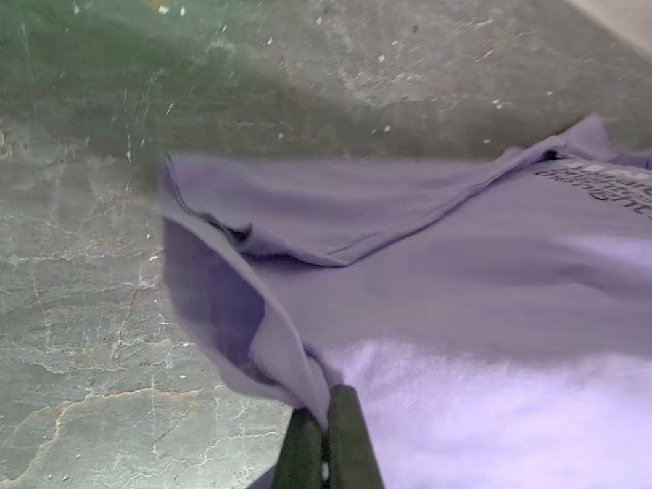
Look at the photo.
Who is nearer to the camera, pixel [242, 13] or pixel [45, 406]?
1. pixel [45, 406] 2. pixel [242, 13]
1
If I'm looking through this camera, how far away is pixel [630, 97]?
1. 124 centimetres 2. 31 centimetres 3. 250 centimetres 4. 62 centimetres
4
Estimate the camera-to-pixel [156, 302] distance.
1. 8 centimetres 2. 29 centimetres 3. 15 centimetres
2
